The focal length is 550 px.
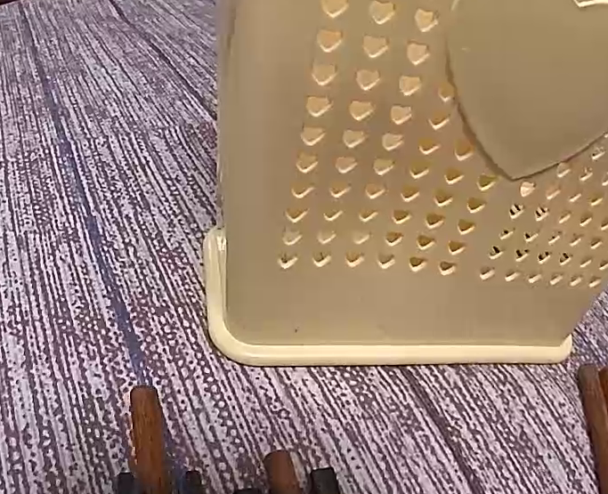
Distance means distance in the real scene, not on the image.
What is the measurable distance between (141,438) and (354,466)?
0.056 m

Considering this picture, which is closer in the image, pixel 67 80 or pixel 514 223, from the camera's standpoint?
pixel 514 223

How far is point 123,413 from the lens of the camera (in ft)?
0.438

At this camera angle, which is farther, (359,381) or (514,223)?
(359,381)

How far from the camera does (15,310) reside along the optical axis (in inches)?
5.98

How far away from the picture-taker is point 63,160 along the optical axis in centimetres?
21.7

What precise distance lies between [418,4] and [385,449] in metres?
0.109

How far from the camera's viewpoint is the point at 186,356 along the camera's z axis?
15.2cm

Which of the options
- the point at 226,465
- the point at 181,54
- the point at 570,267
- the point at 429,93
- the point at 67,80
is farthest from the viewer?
the point at 181,54

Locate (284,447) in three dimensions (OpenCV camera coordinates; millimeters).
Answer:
(-4, 52, 136)

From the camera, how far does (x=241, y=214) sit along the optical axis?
12.6 centimetres

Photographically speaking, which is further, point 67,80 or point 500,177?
point 67,80

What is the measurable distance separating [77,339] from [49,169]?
9.6 cm

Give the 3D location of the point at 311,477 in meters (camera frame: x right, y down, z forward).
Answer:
(0.004, 0.057, 0.129)

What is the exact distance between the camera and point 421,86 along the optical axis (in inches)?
4.16

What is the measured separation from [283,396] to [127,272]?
0.068m

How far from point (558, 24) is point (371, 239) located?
6.9 cm

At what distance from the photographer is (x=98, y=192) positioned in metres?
0.205

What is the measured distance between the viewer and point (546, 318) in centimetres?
16.8

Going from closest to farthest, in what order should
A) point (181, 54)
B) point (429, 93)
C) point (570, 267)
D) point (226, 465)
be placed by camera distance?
point (429, 93), point (226, 465), point (570, 267), point (181, 54)

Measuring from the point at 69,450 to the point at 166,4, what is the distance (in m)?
0.403

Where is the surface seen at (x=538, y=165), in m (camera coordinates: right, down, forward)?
(0.057, -0.021, 0.123)

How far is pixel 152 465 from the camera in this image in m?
0.118
